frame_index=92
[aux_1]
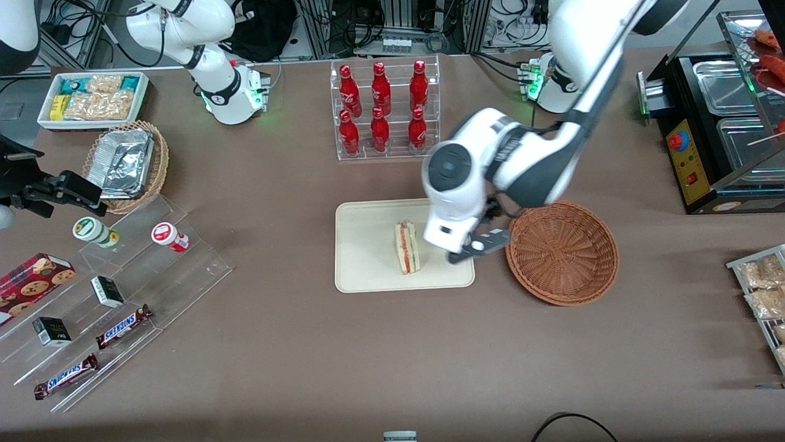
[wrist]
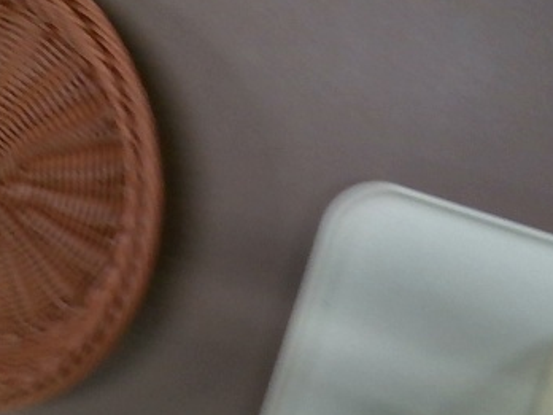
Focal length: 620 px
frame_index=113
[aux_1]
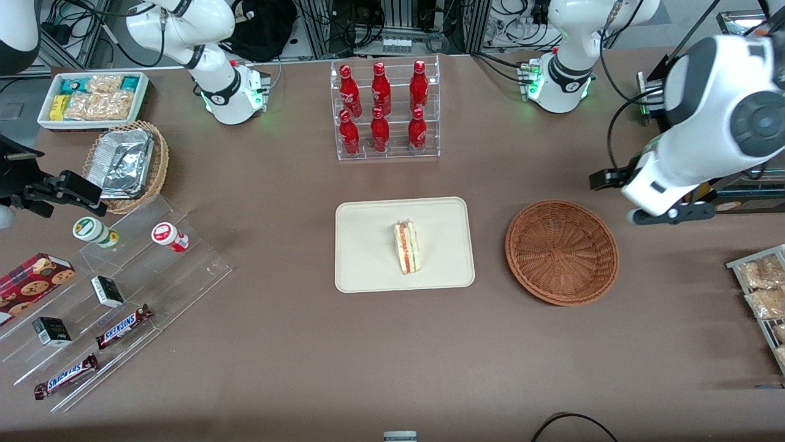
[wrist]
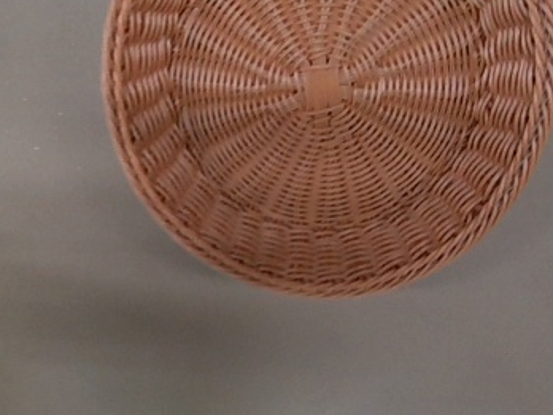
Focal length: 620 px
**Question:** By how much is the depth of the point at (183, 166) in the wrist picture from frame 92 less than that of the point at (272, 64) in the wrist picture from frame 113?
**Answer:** 5.9cm

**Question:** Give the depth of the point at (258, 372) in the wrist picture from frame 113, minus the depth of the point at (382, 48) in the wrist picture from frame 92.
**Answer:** 19.3cm

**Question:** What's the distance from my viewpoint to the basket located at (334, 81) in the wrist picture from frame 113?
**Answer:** ~44.3cm

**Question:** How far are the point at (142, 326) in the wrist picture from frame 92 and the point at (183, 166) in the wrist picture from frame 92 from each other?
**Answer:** ~11.0cm

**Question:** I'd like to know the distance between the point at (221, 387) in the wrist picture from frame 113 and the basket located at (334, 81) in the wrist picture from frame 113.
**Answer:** ~29.1cm

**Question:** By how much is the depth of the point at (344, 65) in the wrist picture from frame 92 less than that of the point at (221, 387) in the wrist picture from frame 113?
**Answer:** 19.6cm

